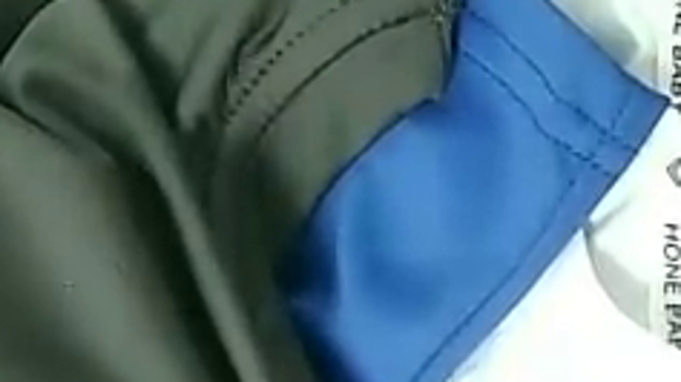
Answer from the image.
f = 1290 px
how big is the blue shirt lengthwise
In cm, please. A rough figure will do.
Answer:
8 cm.
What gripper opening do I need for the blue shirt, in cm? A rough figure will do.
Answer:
4 cm.
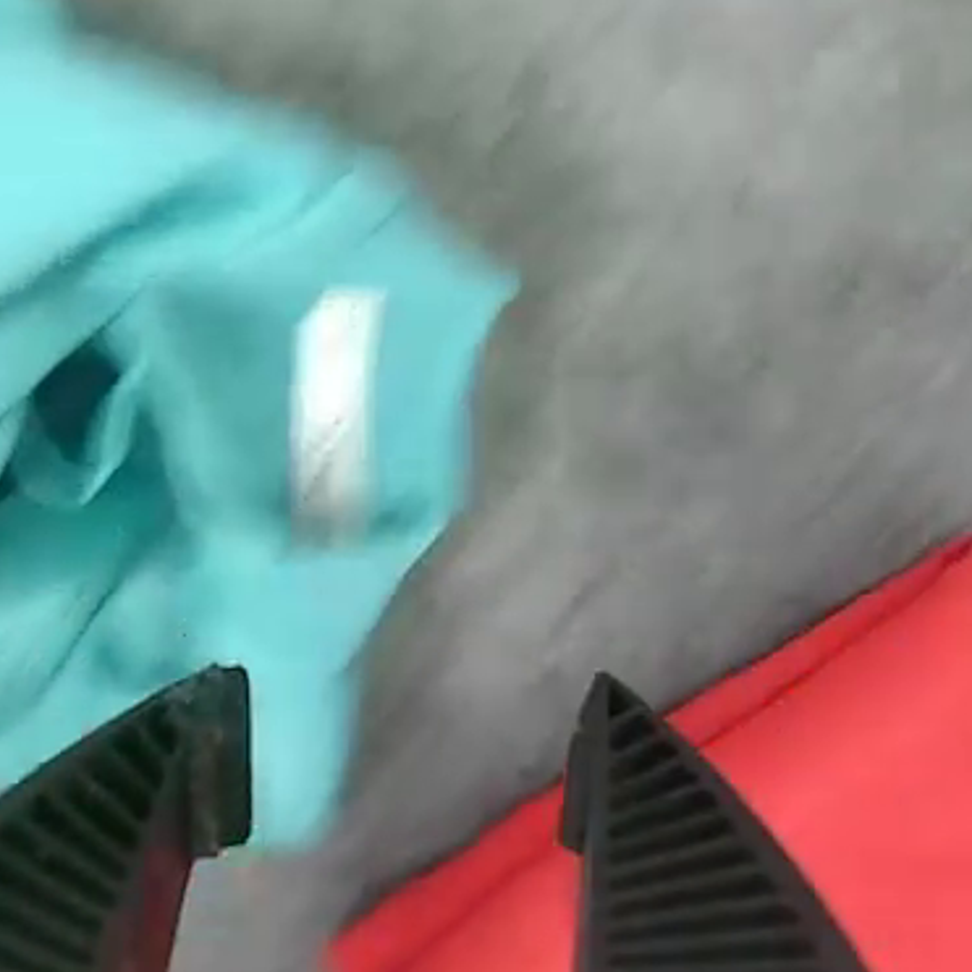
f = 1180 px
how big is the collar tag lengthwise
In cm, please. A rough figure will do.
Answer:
5 cm.
